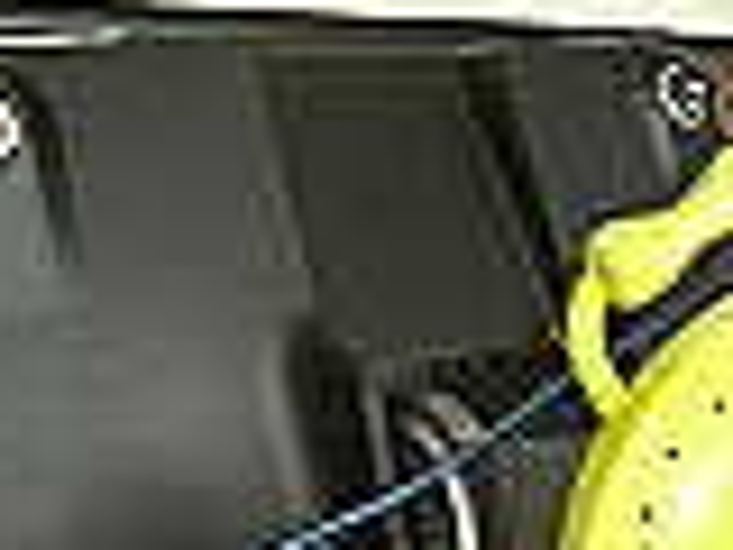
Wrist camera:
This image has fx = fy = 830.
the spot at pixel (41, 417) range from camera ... 421mm
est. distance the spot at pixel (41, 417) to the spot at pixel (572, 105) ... 431mm
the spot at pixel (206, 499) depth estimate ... 431mm
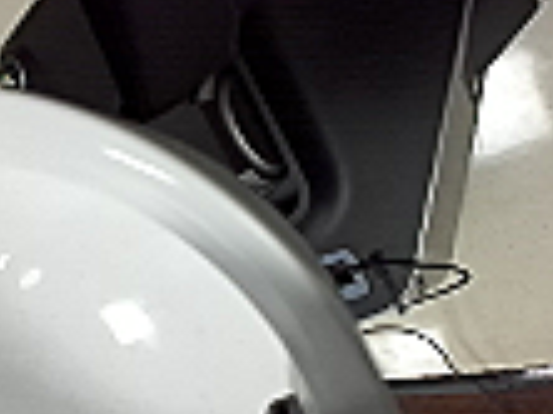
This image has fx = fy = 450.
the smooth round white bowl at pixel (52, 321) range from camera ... 155mm
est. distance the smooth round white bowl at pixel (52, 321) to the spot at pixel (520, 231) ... 708mm
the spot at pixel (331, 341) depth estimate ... 105mm
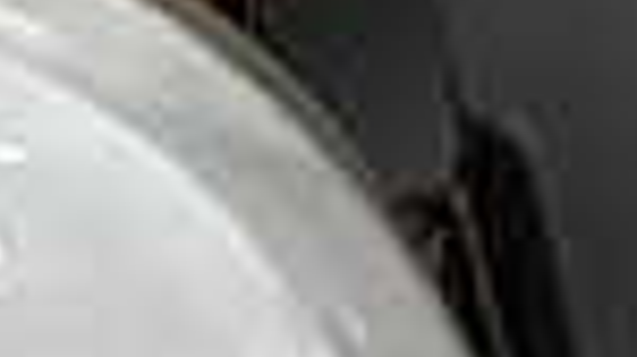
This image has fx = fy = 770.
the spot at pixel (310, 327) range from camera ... 139mm
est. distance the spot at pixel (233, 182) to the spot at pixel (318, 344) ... 39mm
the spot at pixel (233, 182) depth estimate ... 117mm
